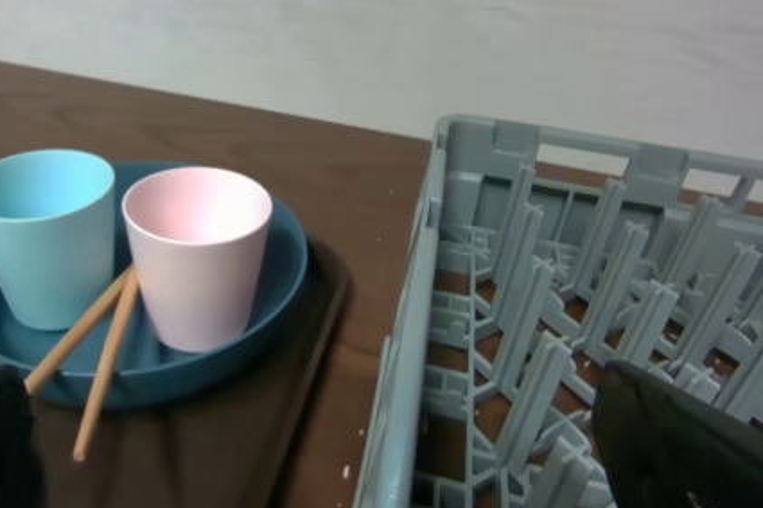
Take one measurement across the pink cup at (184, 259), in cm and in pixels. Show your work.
Real size ≈ 6.2 cm
Endpoints: (133, 259), (261, 259)
Size in pixels = 261 − 133 = 128 px
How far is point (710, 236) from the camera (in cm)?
37.3
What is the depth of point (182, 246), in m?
0.264
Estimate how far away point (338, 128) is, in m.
0.614
